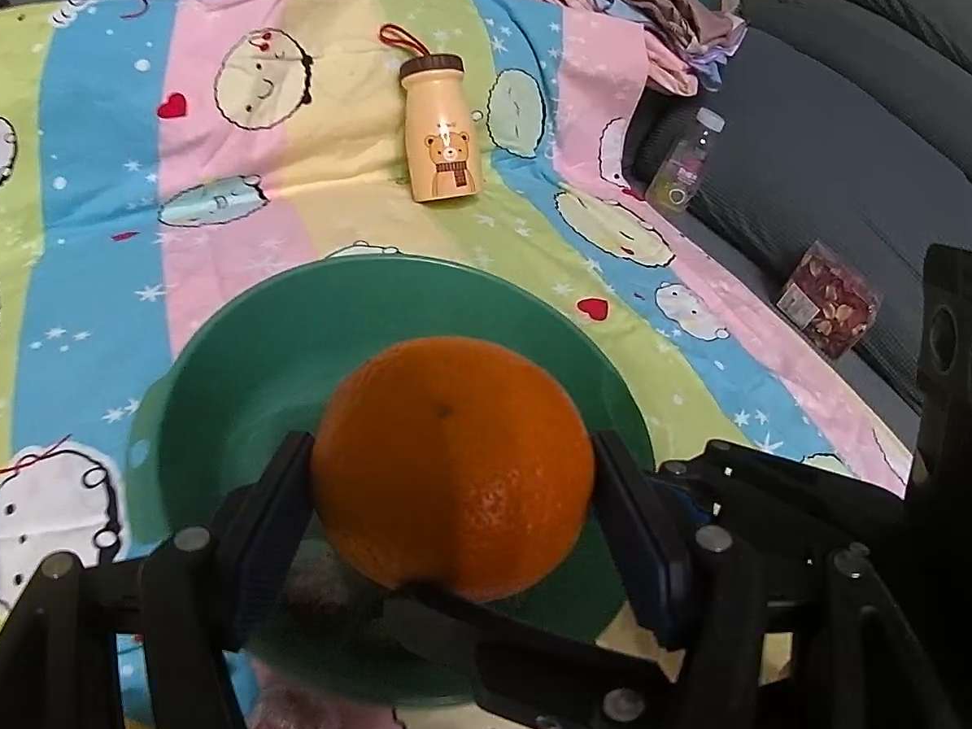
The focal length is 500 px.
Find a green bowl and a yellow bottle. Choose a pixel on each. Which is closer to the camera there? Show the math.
Green bowl: pixel (229, 368), depth ≈ 21.4 cm
Yellow bottle: pixel (441, 132), depth ≈ 43.4 cm
Depths: 21.4 < 43.4
Answer: green bowl
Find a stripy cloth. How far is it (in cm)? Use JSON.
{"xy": [75, 172], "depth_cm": 32.8}
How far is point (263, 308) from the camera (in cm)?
22.3
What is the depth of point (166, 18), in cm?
33.8
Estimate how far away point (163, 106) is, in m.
0.346
